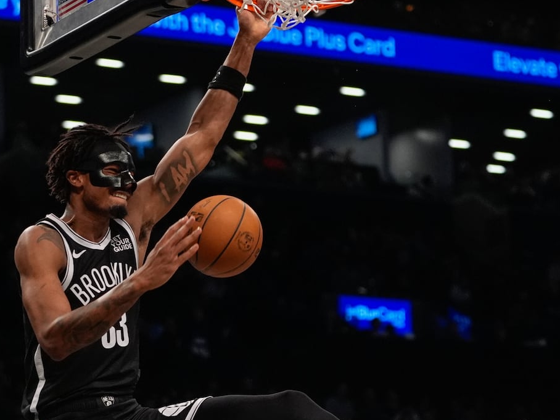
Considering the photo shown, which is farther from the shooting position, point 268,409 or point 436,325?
point 436,325

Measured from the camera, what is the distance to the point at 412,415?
17424 mm

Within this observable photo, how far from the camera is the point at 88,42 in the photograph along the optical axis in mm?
5265

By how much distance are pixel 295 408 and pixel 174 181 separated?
1169mm

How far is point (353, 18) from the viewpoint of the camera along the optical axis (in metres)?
20.2

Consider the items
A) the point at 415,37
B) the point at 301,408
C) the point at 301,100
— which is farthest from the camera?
the point at 301,100

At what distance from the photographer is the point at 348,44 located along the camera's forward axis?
19.6 m

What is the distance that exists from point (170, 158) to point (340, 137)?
2304 centimetres

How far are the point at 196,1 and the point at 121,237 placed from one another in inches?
39.2

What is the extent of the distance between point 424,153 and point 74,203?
903 inches

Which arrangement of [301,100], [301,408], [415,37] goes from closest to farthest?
[301,408] → [415,37] → [301,100]

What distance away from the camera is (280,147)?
24803 millimetres

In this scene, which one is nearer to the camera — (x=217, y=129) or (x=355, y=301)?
(x=217, y=129)

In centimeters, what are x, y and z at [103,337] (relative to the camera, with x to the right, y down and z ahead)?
(-69, 50, 490)

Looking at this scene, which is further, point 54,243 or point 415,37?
point 415,37

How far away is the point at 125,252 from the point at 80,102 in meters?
21.2

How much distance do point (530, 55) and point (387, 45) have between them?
275 centimetres

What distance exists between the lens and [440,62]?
67.0 ft

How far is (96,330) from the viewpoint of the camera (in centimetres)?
449

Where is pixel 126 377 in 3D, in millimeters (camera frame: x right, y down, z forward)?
(-604, 659, 4924)

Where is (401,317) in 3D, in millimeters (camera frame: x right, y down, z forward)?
(2066, 1832, 21420)

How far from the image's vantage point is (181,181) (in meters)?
5.37

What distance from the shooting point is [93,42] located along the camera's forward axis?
5258 millimetres
